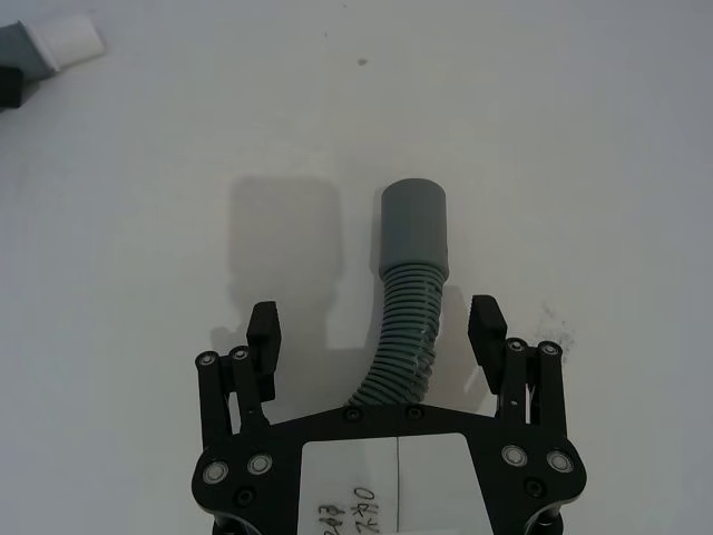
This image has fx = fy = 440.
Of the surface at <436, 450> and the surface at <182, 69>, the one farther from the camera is the surface at <182, 69>.
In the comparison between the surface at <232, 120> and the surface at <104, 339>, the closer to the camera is the surface at <104, 339>.
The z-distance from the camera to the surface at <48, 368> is 163 mm.
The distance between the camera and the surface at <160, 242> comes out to 183 mm.
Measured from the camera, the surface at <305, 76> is 220 mm away.
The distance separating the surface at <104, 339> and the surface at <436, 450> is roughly 133 mm.
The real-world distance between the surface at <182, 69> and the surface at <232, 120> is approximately 42 mm.
